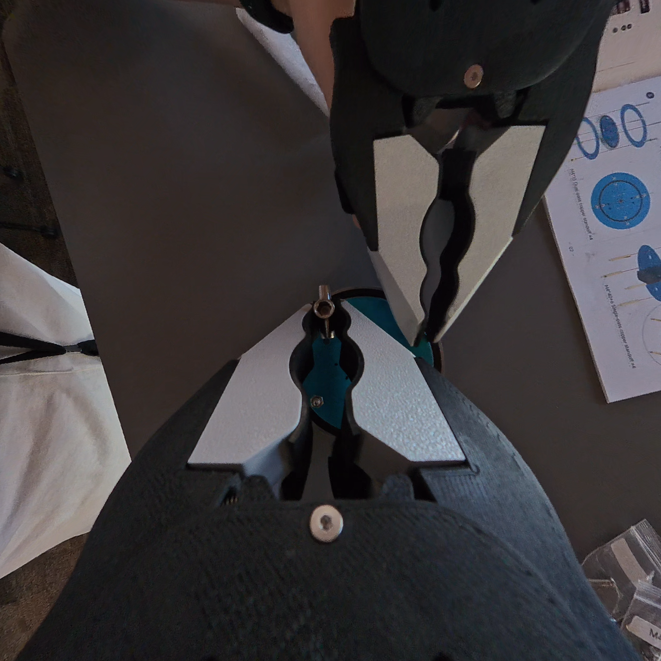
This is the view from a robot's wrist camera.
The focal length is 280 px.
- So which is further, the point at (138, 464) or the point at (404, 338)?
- The point at (404, 338)
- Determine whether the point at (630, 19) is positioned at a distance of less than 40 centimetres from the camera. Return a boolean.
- True
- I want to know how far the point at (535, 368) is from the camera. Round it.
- Roughly 19 centimetres
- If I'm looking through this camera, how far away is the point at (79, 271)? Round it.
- Roughly 20 centimetres
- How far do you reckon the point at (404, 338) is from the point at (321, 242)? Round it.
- Roughly 9 centimetres
